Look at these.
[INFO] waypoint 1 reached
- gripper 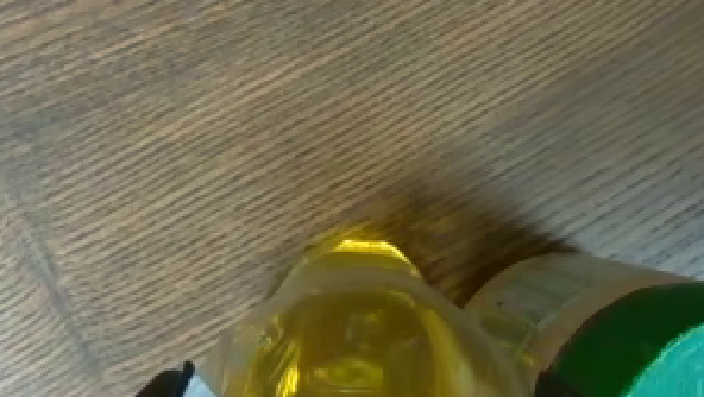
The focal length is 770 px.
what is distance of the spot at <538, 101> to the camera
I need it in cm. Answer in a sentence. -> The estimated depth of the spot at <538, 101> from the camera is 21.4 centimeters.
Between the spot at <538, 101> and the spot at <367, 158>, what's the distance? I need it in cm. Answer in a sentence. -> Between the spot at <538, 101> and the spot at <367, 158>, the distance is 5.1 centimeters.
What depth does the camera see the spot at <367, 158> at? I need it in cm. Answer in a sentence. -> The distance from the camera to the spot at <367, 158> is 20.6 centimeters.
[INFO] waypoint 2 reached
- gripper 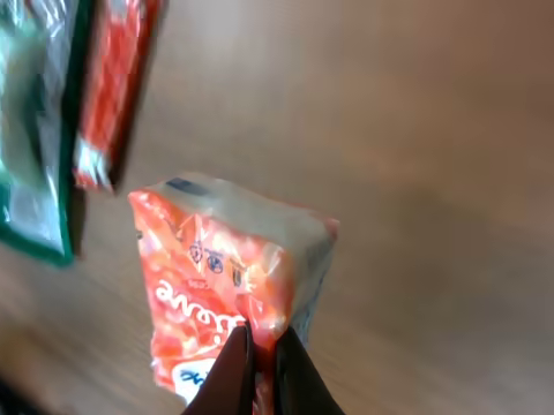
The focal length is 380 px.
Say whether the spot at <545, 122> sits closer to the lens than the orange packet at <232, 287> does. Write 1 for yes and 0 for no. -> 0
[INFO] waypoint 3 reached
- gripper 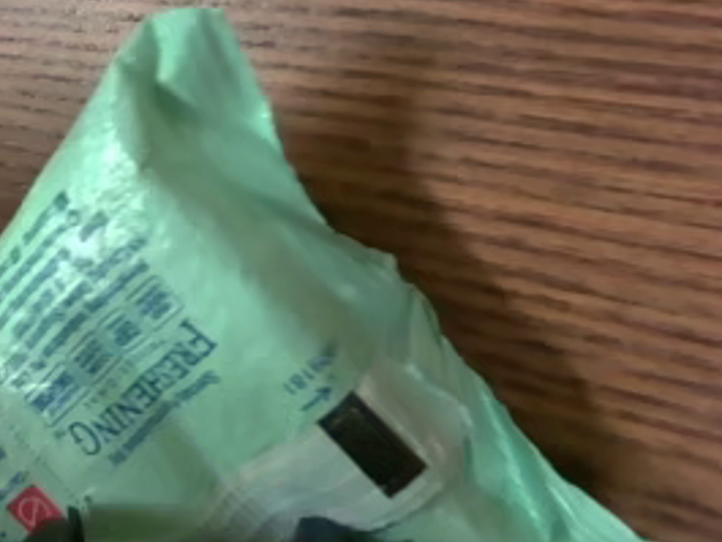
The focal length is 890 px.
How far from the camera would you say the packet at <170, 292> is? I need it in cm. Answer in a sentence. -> The camera sees the packet at <170, 292> at a depth of 8.7 centimeters.
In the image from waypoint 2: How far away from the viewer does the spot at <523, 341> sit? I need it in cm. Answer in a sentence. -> The distance from the camera to the spot at <523, 341> is 17.8 centimeters.
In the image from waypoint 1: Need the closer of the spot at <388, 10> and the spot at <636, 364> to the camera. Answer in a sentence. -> Looking at the spot at <388, 10> and the spot at <636, 364>, the camera sits closer to the spot at <636, 364>.
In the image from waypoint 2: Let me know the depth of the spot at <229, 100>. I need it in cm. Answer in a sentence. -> The estimated depth of the spot at <229, 100> from the camera is 20.7 centimeters.
